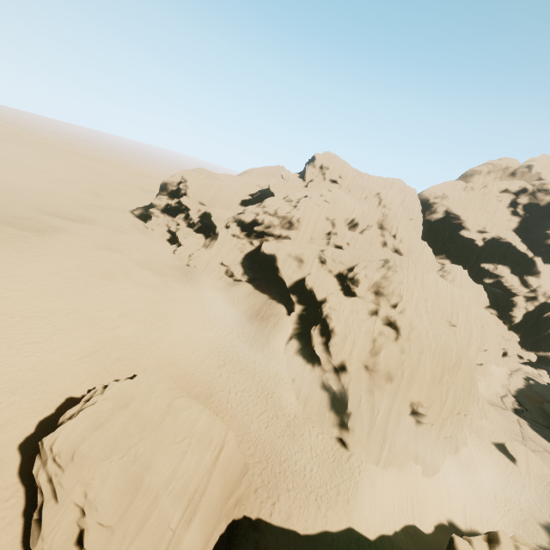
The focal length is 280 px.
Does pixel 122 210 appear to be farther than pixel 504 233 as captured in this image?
Yes

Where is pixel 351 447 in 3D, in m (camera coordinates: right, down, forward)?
(6.00, 13.60, 21.70)

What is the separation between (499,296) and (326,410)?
5736 cm

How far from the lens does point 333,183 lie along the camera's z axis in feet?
190

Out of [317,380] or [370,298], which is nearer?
[317,380]

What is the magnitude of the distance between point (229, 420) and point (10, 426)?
510 inches

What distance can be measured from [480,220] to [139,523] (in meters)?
75.8

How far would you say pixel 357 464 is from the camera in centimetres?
2081

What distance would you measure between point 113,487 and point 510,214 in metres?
81.7

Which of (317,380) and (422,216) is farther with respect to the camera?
(422,216)

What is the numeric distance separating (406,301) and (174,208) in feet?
175

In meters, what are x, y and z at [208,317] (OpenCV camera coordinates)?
(-8.10, 5.17, 33.44)

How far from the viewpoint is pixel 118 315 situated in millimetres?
24734

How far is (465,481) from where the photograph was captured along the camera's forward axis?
25562mm

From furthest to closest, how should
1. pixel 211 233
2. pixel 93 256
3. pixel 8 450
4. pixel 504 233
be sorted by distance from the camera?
pixel 504 233 → pixel 211 233 → pixel 93 256 → pixel 8 450

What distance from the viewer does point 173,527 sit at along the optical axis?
449 inches

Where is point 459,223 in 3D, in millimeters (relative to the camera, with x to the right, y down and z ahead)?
(42020, -11852, 62688)

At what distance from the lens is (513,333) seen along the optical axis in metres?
56.4

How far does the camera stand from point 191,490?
12.8 meters

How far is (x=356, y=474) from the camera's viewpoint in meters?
20.1

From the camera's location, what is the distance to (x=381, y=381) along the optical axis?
24.6 metres

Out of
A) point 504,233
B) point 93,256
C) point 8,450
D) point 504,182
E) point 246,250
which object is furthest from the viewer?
point 504,182

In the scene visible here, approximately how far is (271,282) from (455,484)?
1237 inches
